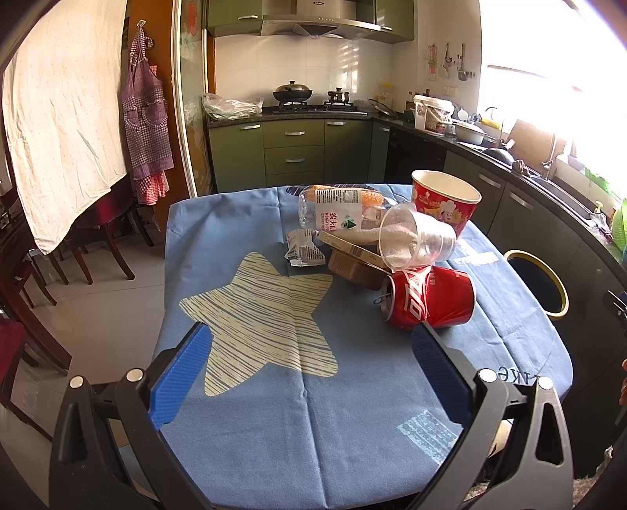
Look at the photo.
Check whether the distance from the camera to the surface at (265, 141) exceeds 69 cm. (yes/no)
yes
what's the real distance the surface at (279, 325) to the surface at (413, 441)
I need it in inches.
approx. 7.8 in
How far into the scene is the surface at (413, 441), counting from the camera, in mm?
approx. 161 mm
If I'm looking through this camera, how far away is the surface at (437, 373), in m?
approx. 0.081 m
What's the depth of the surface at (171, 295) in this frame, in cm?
approx. 30.4 cm
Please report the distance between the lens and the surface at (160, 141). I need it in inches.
approx. 36.5 in
